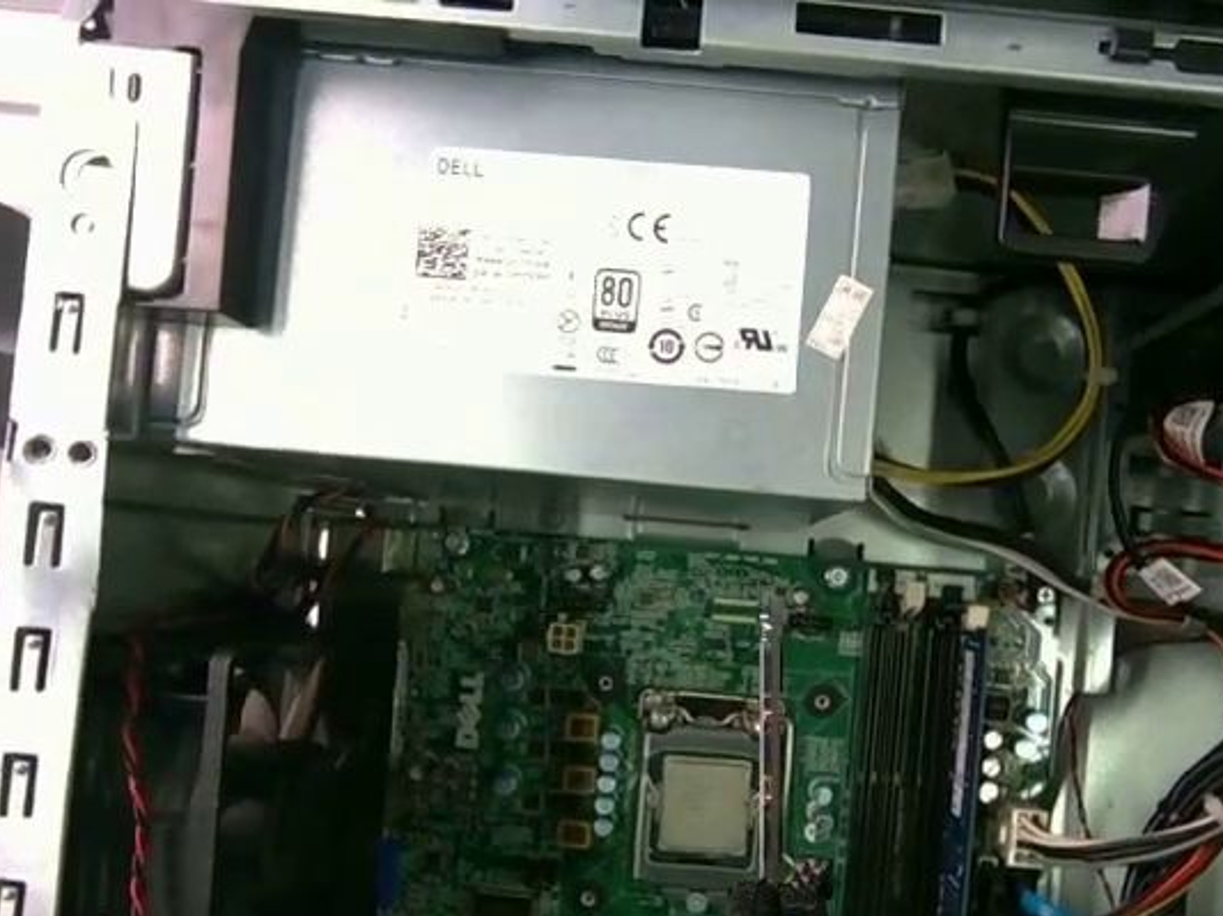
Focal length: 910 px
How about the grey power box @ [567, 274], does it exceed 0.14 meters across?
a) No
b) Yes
a
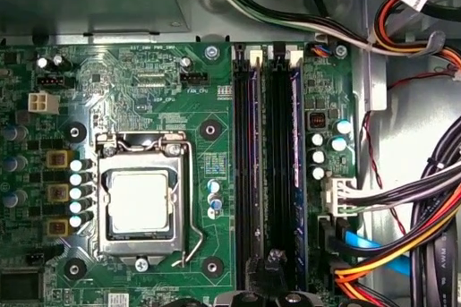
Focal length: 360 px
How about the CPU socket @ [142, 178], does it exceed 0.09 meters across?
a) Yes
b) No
b
